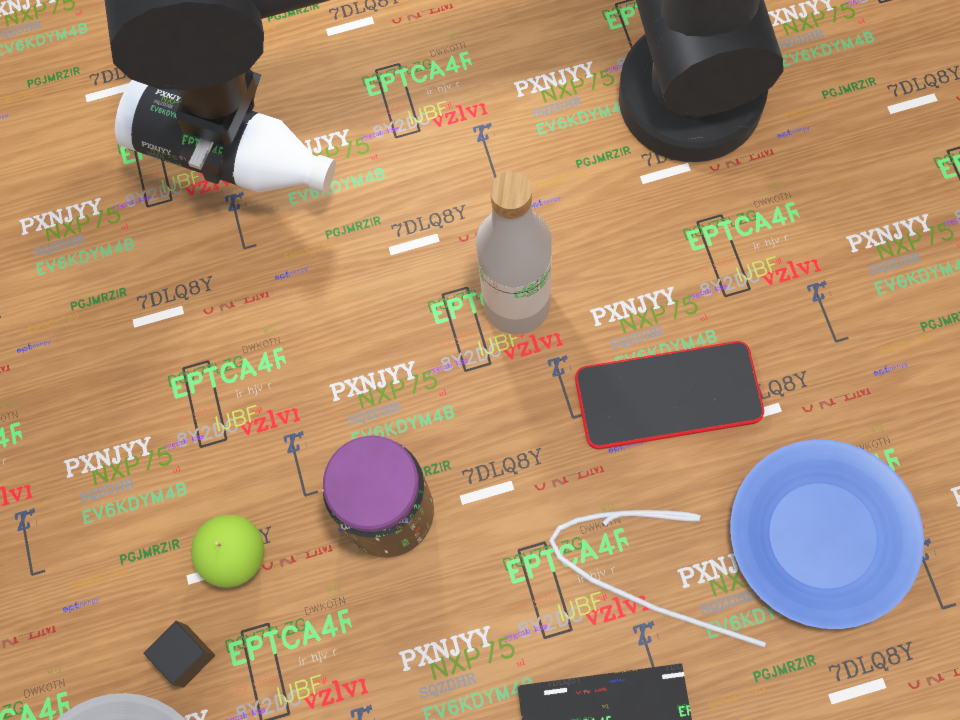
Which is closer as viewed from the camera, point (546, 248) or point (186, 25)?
point (186, 25)

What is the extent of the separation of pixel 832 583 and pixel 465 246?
0.43 meters

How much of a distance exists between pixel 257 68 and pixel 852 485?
26.45 inches

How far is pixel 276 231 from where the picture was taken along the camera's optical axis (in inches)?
45.81

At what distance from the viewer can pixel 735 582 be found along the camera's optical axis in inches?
41.16

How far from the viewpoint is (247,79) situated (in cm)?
101.5

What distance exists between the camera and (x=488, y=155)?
46.36 inches

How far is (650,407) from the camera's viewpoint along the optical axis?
1087 mm

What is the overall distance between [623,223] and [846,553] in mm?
349

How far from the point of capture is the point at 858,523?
105.2 centimetres

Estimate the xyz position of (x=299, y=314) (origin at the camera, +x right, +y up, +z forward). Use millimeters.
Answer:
(-162, 41, 1137)

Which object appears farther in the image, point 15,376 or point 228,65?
point 15,376

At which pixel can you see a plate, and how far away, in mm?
[827, 534], 1050 mm

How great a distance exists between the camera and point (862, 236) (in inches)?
44.68

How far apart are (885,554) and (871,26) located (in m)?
0.51

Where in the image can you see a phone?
[669,395]

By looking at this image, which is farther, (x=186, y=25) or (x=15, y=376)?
(x=15, y=376)

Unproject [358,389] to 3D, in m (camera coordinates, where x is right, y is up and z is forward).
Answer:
(-0.107, -0.026, 1.113)

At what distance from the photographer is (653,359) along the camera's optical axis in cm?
110.0
